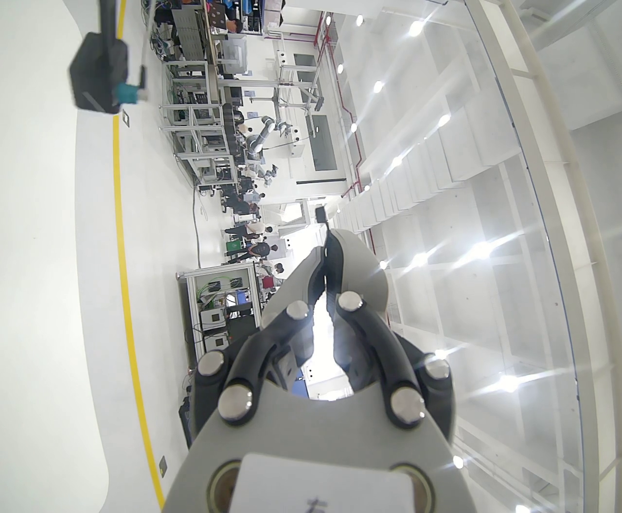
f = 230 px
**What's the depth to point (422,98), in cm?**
353.2

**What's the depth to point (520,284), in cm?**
287.5

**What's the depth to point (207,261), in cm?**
460.3

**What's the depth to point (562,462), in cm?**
247.1

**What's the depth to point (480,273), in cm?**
340.4

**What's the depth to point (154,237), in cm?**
242.4

